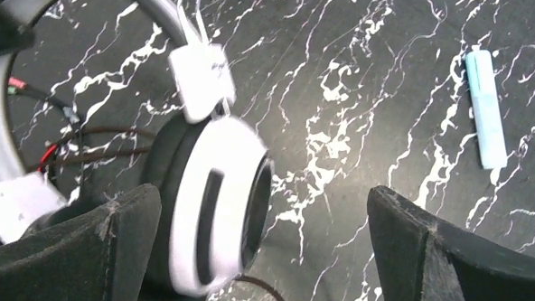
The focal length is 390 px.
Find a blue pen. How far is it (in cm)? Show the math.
Pixel: (479, 65)
Edge pixels: (476, 50), (495, 167)
Span in the image = √((495 - 476)² + (167 - 50)²) = 119 px
Real span ≈ 11.6 cm
Distance = focal length × real span / span in the image = 390 × 11.6 / 119 = 38.0 cm
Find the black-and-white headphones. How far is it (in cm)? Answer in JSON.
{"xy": [208, 169], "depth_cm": 17.9}
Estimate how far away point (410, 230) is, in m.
0.100
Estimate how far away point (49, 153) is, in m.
0.391
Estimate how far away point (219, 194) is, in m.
0.178
